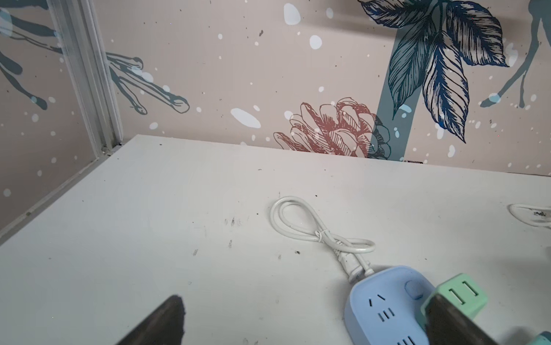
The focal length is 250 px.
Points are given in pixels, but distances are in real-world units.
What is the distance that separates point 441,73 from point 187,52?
0.502m

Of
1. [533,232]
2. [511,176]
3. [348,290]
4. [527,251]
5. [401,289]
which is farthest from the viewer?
[511,176]

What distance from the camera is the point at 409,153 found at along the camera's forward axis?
0.549 meters

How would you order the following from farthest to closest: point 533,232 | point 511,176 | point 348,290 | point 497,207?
point 511,176 → point 497,207 → point 533,232 → point 348,290

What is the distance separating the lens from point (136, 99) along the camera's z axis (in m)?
0.524

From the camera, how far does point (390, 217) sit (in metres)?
0.375

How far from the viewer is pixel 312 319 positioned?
0.809 ft

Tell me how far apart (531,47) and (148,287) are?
2.427ft

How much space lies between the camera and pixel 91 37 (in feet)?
1.506

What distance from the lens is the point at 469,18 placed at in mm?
418

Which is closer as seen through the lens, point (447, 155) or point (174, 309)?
point (174, 309)

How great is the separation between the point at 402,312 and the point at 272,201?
0.226 m

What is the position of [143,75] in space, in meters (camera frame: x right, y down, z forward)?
(-0.248, -0.173, 0.502)

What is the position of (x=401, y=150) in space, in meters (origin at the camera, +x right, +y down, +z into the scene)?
(0.297, -0.048, 0.548)

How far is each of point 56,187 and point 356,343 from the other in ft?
1.697

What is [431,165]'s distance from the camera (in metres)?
0.520

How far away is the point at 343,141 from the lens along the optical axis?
21.47 inches

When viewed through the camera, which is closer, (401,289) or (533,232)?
(401,289)

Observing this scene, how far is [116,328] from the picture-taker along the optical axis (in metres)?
0.240

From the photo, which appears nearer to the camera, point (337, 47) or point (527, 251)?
point (527, 251)

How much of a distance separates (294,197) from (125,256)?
0.740 ft

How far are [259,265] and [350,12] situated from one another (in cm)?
42.4

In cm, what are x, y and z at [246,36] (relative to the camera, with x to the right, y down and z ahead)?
(-5.0, -23.4, 45.9)
